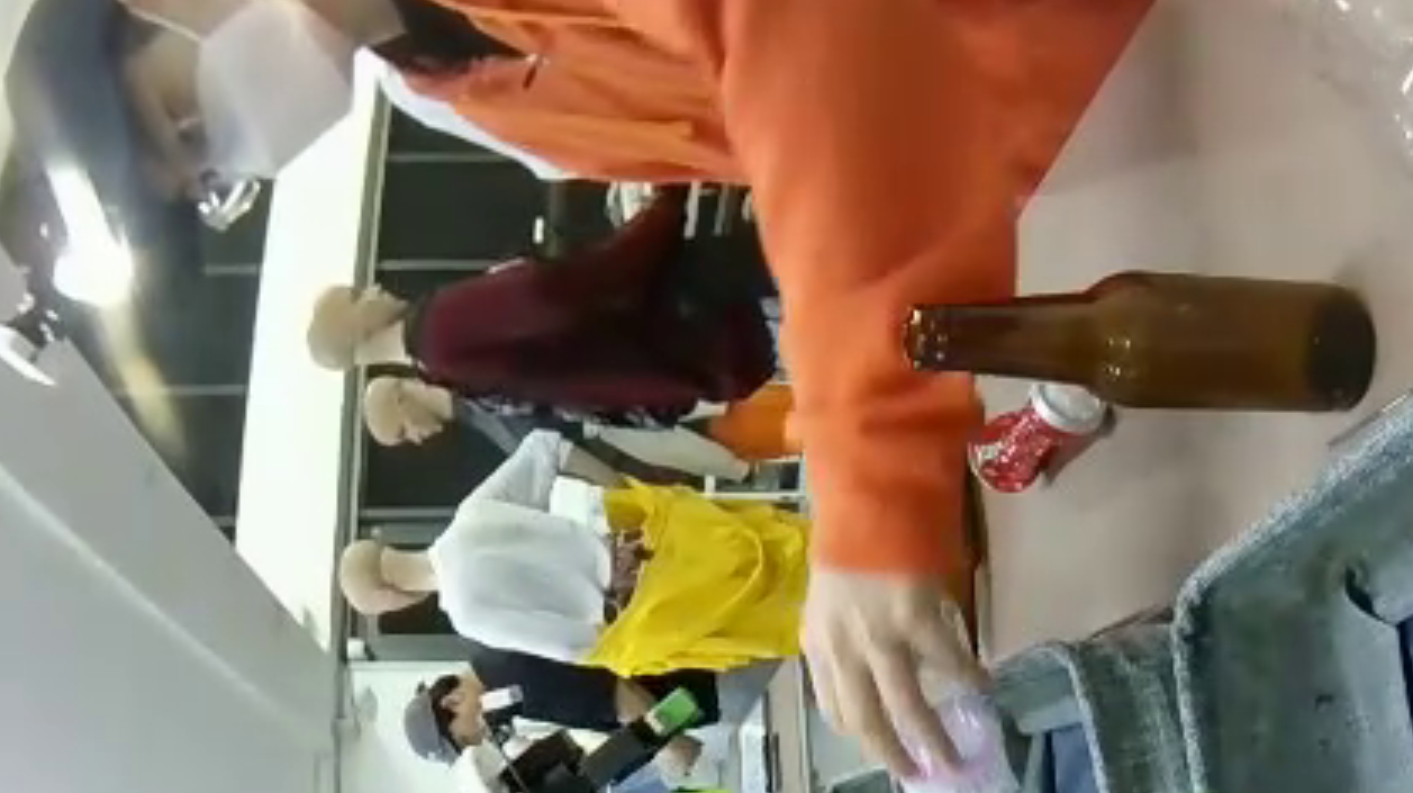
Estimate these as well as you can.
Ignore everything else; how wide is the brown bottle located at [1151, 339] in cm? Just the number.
5.1

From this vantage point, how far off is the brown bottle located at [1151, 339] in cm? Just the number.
44.2

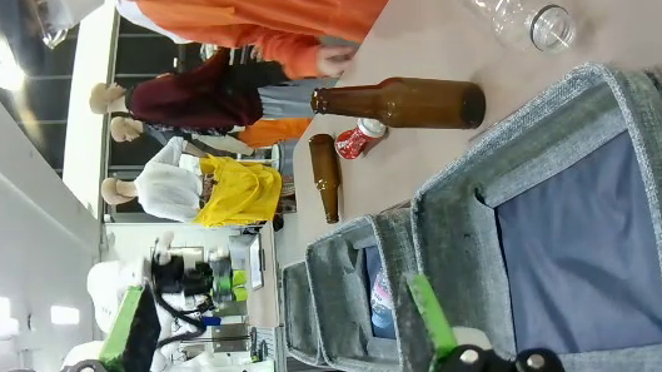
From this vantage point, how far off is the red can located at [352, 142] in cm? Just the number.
76.7

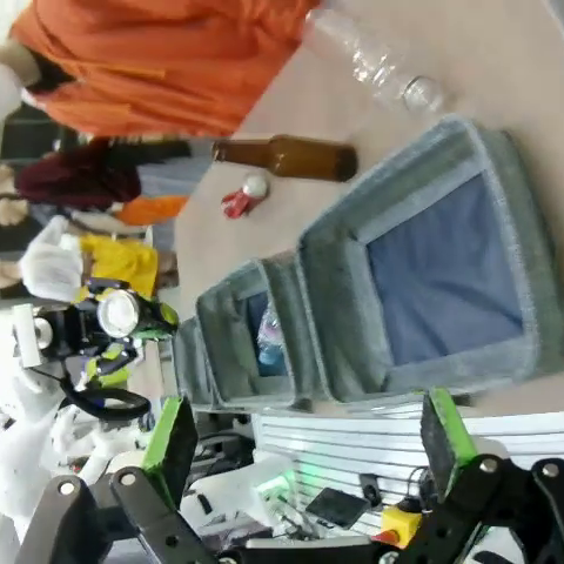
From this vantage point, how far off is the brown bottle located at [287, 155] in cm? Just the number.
49.4

